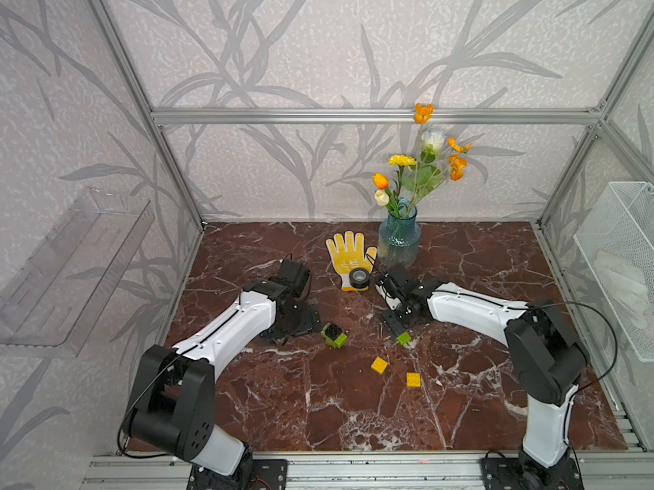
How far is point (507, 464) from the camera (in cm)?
76.3
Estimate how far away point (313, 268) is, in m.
1.11
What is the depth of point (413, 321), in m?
0.79
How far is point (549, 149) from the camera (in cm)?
107.5
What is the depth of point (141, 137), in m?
0.96
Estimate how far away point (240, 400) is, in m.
0.86
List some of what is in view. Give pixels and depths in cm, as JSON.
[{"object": "aluminium front rail", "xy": [315, 480], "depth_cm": 76.5}, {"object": "artificial flower bouquet", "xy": [414, 181], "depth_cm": 96.8}]
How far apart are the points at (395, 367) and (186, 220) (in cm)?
82.9
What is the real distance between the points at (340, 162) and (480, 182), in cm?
45.5
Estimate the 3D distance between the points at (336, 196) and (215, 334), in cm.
76.5
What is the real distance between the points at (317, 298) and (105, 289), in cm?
52.4
